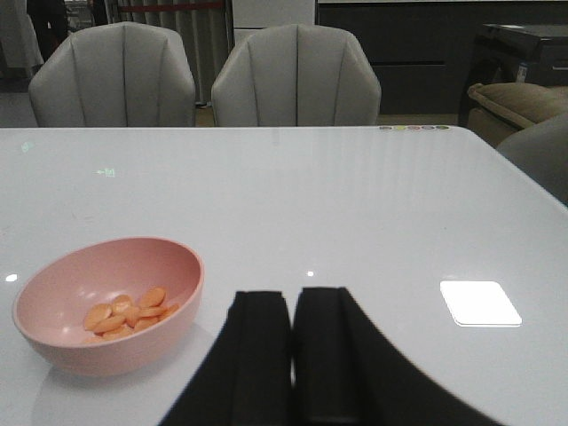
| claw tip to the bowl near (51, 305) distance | 278 mm |
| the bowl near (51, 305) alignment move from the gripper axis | left: 175 mm, down: 116 mm |
